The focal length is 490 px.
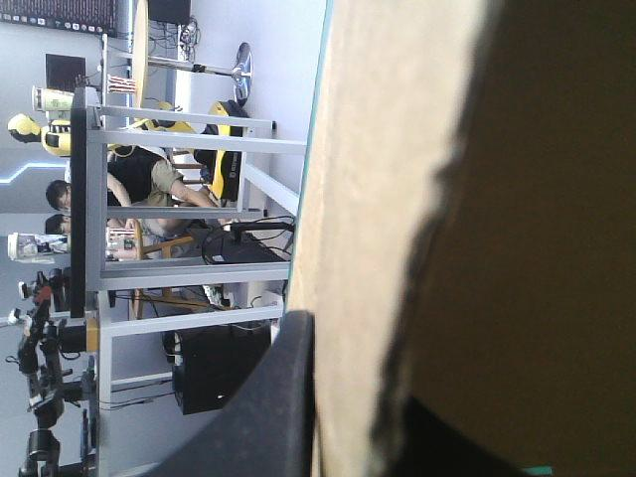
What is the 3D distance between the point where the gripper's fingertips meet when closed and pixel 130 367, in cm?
302.0

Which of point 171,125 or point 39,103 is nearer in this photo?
point 39,103

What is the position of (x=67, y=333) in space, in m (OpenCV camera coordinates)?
(-1.011, 0.489, 2.033)

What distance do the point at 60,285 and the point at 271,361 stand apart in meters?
2.314

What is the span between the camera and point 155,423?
2732mm

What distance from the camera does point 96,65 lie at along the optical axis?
541.9 cm

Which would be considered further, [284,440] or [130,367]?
[130,367]

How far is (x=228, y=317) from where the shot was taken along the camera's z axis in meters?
2.381

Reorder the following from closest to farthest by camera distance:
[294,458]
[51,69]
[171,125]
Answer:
1. [294,458]
2. [171,125]
3. [51,69]

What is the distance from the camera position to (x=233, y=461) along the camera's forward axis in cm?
6.1

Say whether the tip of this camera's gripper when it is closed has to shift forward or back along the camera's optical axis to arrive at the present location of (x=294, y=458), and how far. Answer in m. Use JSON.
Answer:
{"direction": "back", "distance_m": 0.058}

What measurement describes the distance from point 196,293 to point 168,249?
1.274 feet

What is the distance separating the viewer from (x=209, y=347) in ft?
8.589

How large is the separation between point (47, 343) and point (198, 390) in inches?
34.18

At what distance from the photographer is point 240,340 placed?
8.874 feet

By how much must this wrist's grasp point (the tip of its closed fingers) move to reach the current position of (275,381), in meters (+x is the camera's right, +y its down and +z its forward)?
(-0.008, -0.003, -0.036)

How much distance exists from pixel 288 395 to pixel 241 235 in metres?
2.845

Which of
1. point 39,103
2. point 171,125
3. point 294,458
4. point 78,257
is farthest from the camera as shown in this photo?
point 171,125

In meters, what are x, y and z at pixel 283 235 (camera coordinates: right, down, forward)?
(-0.185, 0.127, 2.993)

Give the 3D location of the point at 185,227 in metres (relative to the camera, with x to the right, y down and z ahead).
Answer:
(-0.940, 0.094, 3.592)

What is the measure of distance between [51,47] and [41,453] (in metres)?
4.521

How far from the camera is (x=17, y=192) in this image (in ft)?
17.072

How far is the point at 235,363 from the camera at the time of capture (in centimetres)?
270.0

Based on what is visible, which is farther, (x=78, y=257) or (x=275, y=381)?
(x=78, y=257)

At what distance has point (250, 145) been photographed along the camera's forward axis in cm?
226.0

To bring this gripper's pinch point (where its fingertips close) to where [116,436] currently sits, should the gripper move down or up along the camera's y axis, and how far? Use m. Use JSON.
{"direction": "down", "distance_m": 1.150}

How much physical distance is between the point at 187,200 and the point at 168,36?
2415mm
